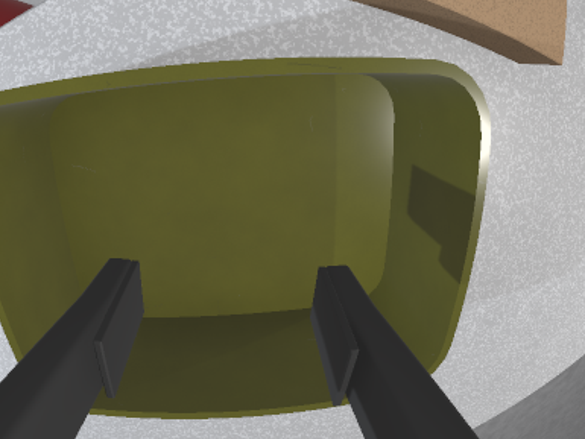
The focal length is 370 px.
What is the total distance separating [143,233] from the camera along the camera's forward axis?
0.204 m

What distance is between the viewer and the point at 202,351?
200 mm

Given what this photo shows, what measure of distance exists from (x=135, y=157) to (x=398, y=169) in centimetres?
15.0

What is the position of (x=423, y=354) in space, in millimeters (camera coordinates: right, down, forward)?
(71, 72, 182)

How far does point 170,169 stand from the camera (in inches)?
7.61

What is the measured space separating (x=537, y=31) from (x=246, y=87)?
17.4 centimetres

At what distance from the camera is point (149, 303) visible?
0.728 ft

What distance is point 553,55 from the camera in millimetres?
169

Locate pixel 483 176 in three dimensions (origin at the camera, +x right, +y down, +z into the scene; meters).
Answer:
(0.079, -0.015, 0.137)

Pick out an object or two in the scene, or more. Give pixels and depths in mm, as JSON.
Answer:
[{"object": "bin", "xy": [230, 214], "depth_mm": 209}]

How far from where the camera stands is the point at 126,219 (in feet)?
0.653

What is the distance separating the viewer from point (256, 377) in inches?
7.21

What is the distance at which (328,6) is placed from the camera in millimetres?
179
